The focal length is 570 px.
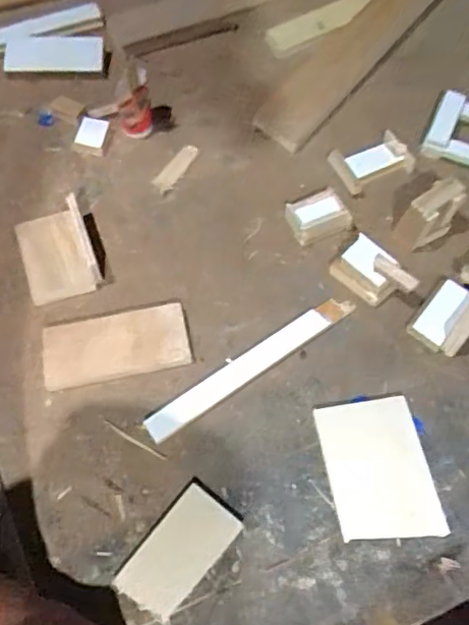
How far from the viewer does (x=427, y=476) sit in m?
0.55

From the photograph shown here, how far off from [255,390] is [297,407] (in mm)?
48

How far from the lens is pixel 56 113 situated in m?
0.80

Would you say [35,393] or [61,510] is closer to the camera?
[61,510]

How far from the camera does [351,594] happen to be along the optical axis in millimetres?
512

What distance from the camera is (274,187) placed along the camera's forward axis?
724mm

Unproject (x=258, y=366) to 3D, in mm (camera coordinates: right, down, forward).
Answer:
(27, 59, 619)

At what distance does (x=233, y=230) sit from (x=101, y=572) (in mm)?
398

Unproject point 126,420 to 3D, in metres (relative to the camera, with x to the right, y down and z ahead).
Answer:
(-0.111, 0.112, 0.592)

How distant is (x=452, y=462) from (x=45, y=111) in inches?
26.87

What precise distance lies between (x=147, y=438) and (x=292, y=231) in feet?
0.97

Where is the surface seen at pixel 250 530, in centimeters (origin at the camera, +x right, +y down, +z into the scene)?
(1.6, 20.8, 54.2)

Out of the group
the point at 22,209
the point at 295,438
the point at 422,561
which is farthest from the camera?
the point at 22,209

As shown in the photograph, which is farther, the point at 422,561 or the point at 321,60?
the point at 321,60

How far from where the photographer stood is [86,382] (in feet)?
2.02

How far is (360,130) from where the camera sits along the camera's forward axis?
0.75 meters

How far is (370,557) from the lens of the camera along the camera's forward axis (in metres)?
0.53

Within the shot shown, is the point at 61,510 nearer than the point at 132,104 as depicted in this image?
Yes

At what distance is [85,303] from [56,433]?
153 mm

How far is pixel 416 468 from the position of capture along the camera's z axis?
0.56 m

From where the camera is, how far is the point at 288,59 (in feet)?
2.71

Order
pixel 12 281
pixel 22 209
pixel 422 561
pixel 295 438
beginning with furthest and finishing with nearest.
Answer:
pixel 22 209 → pixel 12 281 → pixel 295 438 → pixel 422 561
